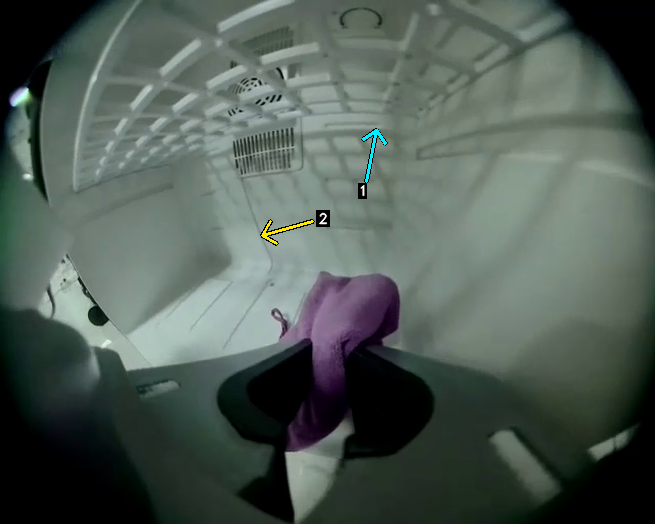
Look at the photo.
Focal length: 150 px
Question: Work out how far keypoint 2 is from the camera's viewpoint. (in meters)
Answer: Approximately 0.233 m.

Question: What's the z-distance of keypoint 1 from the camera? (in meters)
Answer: Approximately 0.129 m.

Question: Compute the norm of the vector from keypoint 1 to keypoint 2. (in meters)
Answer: Approximately 0.210 m.

